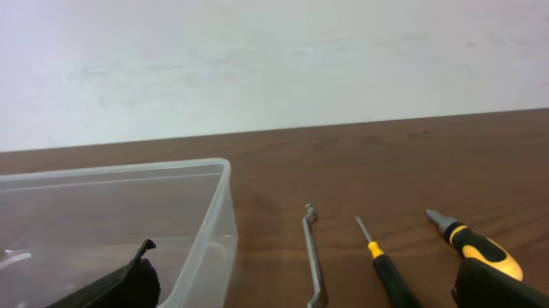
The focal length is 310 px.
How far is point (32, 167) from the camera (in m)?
0.587
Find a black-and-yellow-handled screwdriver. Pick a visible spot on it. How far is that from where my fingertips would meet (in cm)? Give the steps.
Where the fingertips would meet: at (303, 284), depth ~ 9.5 cm
Black-and-yellow-handled screwdriver: at (474, 245), depth ~ 28.6 cm
Ahead = object depth - fingertip depth = 28.6 - 9.5 = 19.1 cm
Right of the fingertips ~ 15.7 cm
Down from the fingertips ~ 3.4 cm
Straight-line distance = sqrt(ahead**2 + right**2 + down**2) = sqrt(19.1**2 + 15.7**2 + 3.4**2) = 25.0 cm
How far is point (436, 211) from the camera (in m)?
0.354
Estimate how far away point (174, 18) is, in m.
0.522
